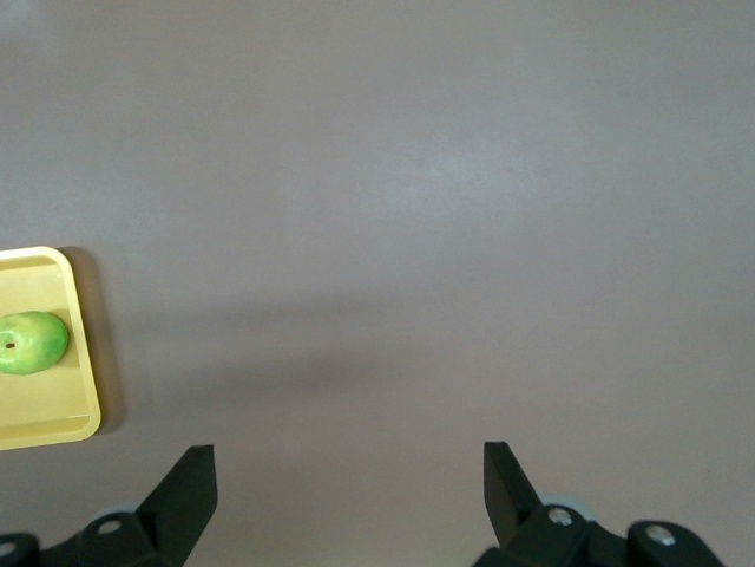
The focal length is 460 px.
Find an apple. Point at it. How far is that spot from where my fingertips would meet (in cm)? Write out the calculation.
Where the fingertips would meet: at (350, 451), depth ~ 16.4 cm
Apple: at (30, 344), depth ~ 55.7 cm
Forward = object depth - fingertip depth = 55.7 - 16.4 = 39.3 cm
Right of the fingertips ~ -42.1 cm
Down from the fingertips ~ 1.3 cm
Distance = sqrt(forward**2 + right**2 + down**2) = sqrt(39.3**2 + (-42.1)**2 + 1.3**2) = 57.6 cm
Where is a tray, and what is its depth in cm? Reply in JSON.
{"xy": [48, 419], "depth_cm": 63.0}
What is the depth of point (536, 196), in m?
0.59
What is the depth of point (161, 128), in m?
0.59
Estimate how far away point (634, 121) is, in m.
0.58
